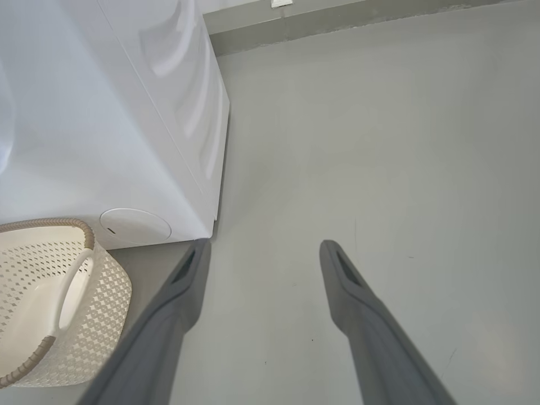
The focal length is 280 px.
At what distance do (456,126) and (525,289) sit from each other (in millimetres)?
300

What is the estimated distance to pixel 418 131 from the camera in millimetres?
515

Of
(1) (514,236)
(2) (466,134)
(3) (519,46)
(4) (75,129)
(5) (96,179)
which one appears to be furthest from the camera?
(3) (519,46)

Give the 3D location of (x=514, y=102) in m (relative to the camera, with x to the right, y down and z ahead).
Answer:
(0.454, -0.187, 0.514)

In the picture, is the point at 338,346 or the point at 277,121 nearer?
the point at 338,346

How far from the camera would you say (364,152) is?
510 mm

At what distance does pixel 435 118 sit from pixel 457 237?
257mm

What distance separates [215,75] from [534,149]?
57.2 cm

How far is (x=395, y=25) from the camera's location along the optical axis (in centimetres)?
76.7

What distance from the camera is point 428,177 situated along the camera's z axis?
1.481ft

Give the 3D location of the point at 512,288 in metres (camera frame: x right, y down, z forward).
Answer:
(0.289, 0.102, 0.331)

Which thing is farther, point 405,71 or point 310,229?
point 405,71

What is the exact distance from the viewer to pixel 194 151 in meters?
0.399

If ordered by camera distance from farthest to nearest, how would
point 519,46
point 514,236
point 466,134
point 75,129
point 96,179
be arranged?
point 519,46 > point 466,134 > point 514,236 > point 96,179 > point 75,129

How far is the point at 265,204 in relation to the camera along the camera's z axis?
18.98 inches

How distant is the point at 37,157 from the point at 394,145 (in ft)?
1.756

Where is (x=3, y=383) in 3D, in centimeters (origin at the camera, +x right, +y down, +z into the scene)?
(-25.0, 17.1, 23.1)

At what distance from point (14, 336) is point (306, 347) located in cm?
48.1

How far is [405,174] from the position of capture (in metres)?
0.464

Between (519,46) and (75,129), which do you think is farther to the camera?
(519,46)

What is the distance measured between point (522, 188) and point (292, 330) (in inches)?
15.38

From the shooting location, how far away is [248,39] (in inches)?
31.97

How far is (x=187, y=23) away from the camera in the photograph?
1.393 ft
